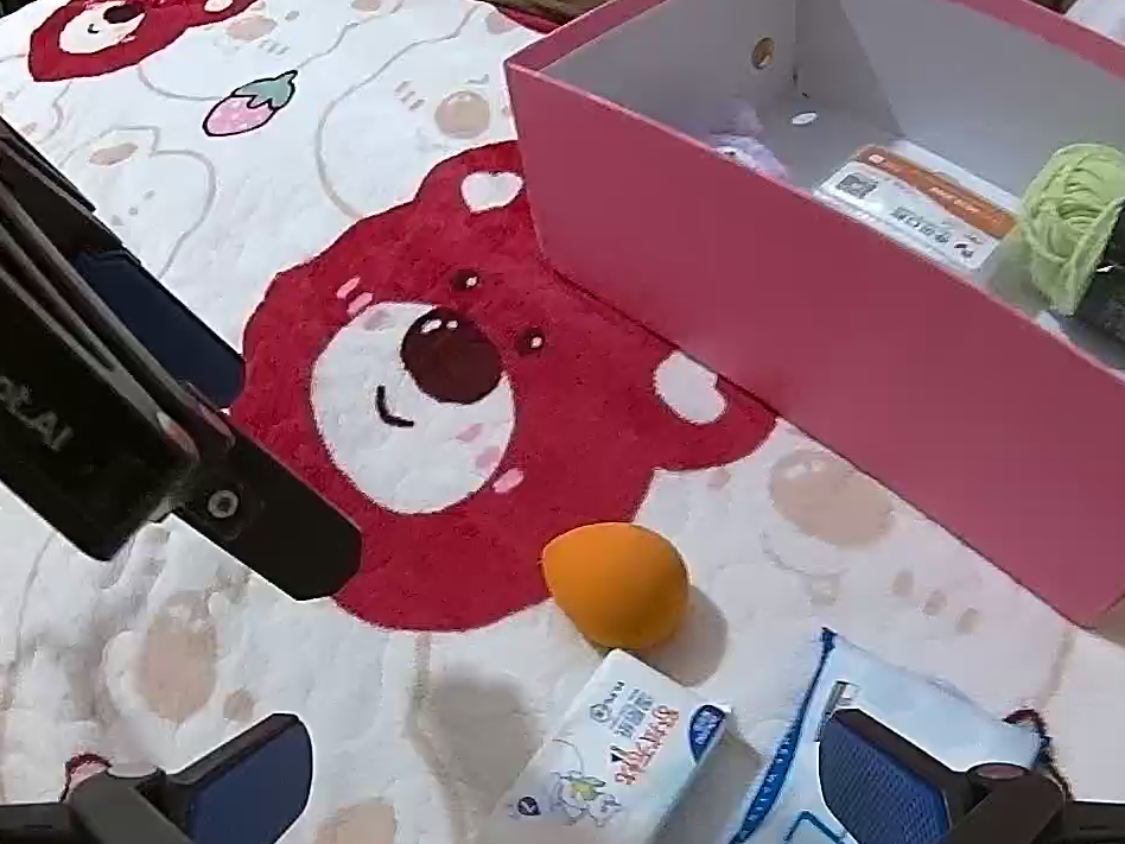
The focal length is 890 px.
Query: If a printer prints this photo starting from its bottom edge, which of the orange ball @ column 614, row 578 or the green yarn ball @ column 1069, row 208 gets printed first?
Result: the orange ball
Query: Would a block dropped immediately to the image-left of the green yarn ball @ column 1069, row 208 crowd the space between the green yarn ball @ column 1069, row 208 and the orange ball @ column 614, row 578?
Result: yes
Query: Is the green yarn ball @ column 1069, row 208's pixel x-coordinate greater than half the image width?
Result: yes
